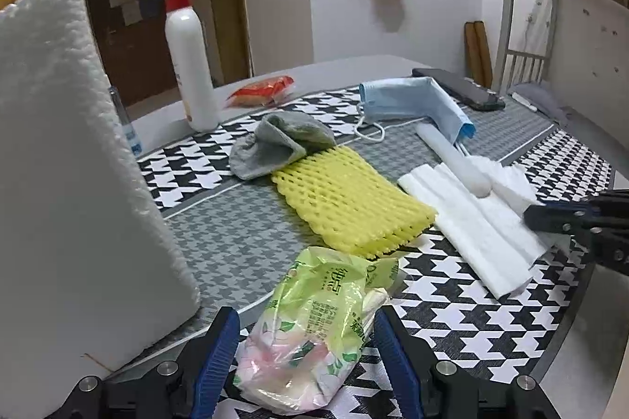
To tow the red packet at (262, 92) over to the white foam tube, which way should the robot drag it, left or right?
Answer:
right
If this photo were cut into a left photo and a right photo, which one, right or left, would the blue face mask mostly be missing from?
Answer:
left
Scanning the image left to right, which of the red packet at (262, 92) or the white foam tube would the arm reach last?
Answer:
the white foam tube
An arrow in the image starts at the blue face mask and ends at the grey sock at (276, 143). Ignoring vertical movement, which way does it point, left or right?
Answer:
left
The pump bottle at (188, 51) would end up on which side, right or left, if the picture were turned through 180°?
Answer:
right
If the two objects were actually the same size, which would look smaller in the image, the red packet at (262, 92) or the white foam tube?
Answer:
the red packet
